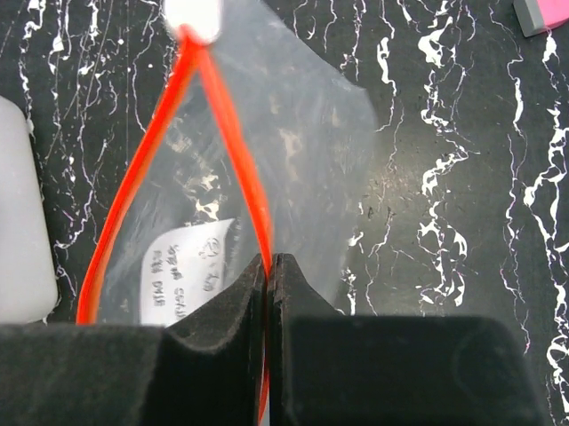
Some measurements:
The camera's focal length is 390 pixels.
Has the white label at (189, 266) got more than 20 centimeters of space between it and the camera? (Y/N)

Y.

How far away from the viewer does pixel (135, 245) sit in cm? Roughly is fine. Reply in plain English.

It's about 45 centimeters away.

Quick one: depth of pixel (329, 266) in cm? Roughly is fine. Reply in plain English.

It's 42 centimeters away.

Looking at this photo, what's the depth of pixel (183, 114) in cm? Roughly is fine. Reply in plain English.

The camera is 44 centimeters from pixel (183, 114).

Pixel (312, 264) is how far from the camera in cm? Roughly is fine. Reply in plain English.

Around 41 centimeters.

